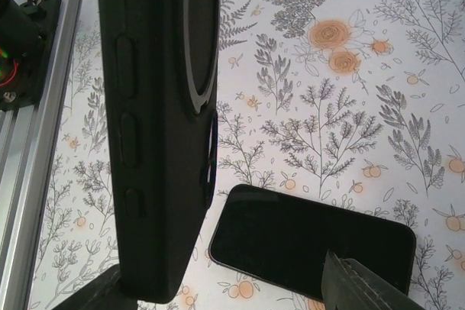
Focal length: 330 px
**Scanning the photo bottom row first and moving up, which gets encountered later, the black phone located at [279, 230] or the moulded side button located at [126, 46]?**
the moulded side button

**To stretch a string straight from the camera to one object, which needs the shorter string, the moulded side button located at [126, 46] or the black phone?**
the moulded side button

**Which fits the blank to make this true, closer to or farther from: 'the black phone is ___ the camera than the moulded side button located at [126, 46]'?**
farther from

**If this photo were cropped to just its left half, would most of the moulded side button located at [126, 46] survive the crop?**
yes

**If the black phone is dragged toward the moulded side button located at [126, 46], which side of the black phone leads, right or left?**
left

